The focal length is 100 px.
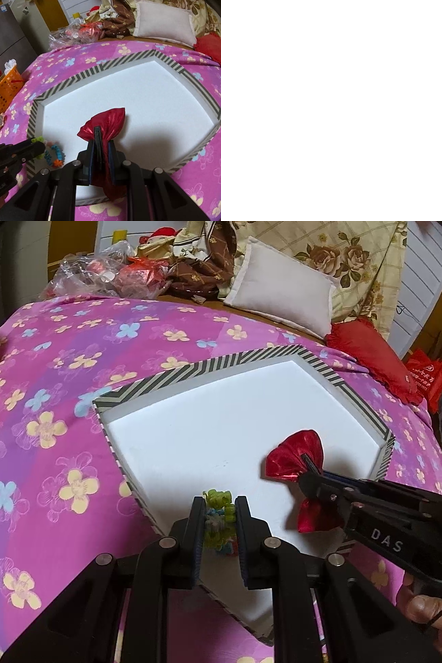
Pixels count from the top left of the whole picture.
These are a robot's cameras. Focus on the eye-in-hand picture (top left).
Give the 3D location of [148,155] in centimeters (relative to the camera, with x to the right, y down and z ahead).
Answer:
(5.3, 6.0, 12.5)

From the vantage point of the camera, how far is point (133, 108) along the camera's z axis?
17.2 cm

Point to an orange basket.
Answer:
(2,95)

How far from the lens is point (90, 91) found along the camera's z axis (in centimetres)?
21.6

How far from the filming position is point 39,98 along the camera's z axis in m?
0.204

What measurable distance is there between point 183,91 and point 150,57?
0.121 m

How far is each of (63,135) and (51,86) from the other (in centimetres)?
19.4

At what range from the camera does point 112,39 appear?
54.9cm

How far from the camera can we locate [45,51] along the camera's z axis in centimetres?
118.9

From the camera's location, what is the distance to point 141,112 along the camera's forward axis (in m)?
0.165

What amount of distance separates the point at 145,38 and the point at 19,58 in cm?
126.9

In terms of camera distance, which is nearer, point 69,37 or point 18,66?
point 69,37

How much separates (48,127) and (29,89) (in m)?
0.286

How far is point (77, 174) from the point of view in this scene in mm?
64

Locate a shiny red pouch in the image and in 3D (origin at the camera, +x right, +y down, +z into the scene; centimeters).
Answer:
(104,122), at (-0.7, 1.5, 12.5)

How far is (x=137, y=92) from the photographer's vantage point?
0.625 ft

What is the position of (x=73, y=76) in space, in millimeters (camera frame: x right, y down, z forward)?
(-78, -74, 207)

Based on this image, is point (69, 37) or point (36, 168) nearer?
point (36, 168)
